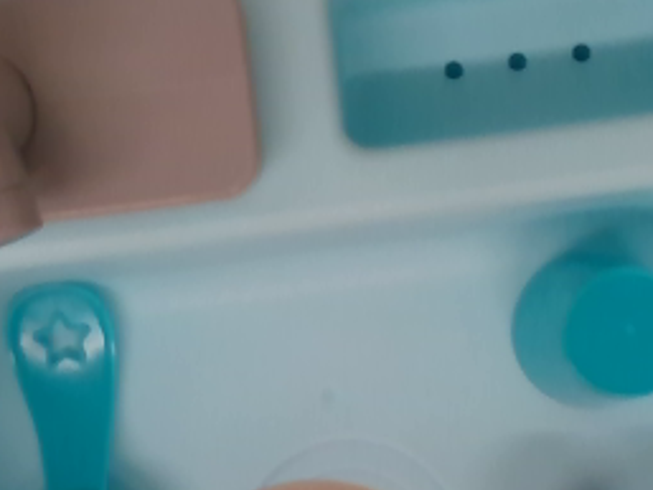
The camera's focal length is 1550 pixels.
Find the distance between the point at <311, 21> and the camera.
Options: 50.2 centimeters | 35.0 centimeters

35.0 centimeters

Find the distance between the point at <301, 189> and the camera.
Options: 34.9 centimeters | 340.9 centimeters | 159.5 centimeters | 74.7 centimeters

34.9 centimeters

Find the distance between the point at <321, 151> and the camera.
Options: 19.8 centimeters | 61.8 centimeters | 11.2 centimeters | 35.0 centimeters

35.0 centimeters

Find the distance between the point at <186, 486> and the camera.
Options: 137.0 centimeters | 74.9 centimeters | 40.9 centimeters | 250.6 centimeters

40.9 centimeters

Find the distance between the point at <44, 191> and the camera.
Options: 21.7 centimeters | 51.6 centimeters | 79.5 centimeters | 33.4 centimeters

33.4 centimeters

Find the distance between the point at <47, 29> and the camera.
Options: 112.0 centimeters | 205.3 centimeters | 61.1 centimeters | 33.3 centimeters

33.3 centimeters

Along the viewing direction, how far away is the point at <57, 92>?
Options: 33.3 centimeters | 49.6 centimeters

33.3 centimeters

